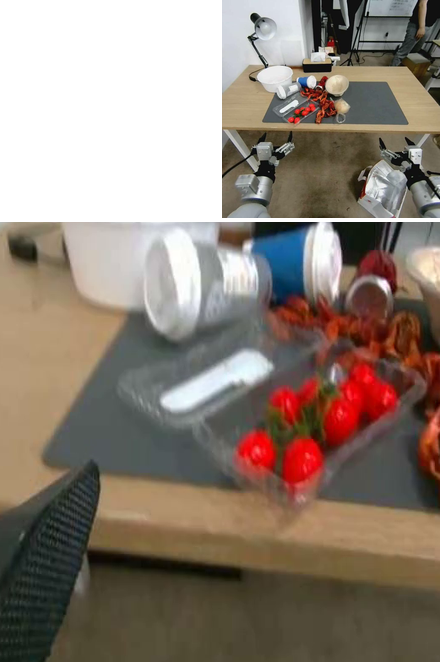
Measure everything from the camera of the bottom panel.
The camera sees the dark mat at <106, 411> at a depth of 343 millimetres.
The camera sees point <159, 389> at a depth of 364 millimetres.
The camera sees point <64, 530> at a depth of 99 millimetres.
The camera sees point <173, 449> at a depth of 310 millimetres.
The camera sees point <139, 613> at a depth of 1100 millimetres.
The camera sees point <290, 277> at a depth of 500 millimetres.
